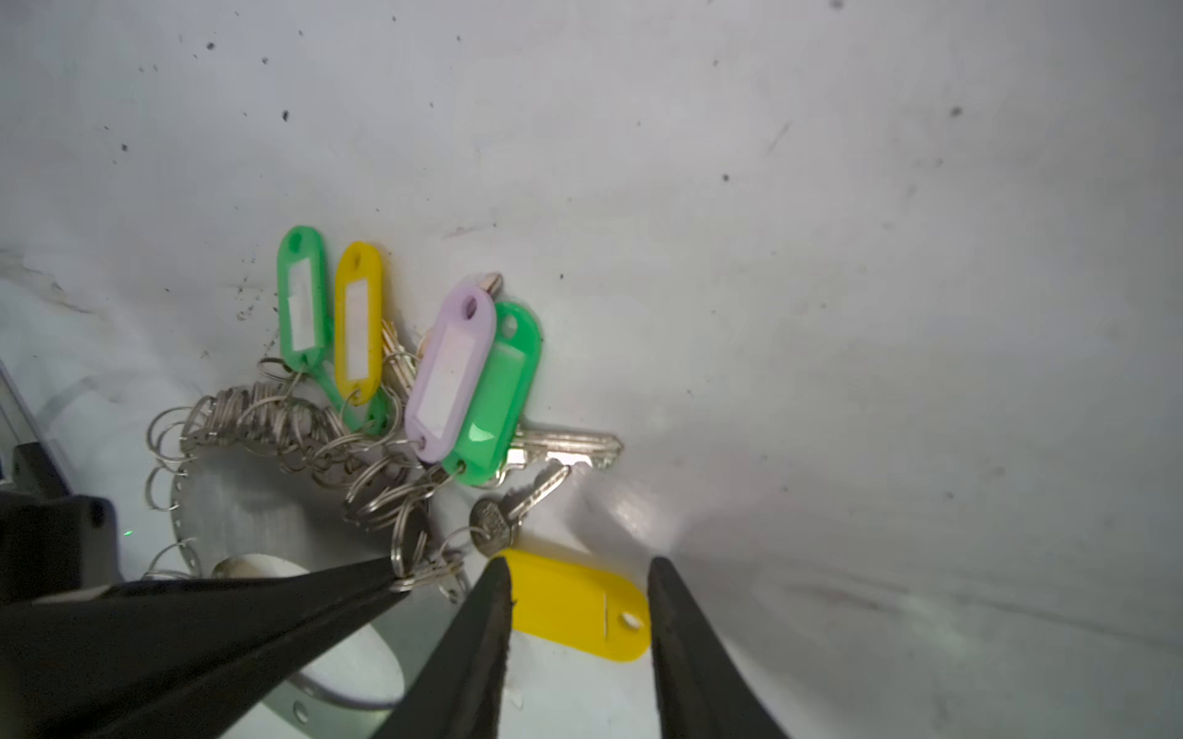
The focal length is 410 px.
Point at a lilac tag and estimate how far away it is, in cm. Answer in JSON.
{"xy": [450, 367], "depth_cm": 11.4}
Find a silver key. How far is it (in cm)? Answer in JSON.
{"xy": [495, 516], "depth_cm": 12.0}
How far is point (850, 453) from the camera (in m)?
0.082
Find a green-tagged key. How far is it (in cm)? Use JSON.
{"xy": [474, 460], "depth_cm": 11.4}
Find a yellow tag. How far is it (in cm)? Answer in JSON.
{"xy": [577, 606], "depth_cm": 10.8}
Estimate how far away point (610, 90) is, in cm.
9.7
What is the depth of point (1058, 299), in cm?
6.8
